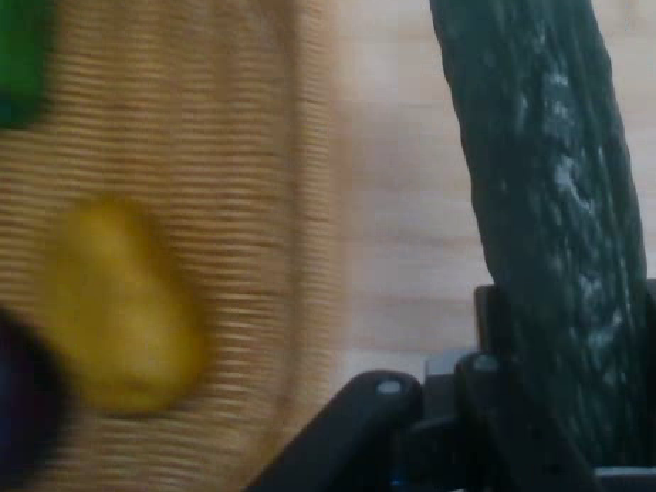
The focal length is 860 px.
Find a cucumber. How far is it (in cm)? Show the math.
Pixel: (548, 205)
Opposite edges: (471, 172), (623, 137)
Size in pixels = √((623 − 471)² + (172 − 137)²) = 156 px
Actual size ≈ 3.0 cm
Distance = focal length × actual size / size in pixels = 860 × 3.0 / 156 = 16.5 cm
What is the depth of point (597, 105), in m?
0.16
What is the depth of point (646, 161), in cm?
36.1
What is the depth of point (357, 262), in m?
0.38
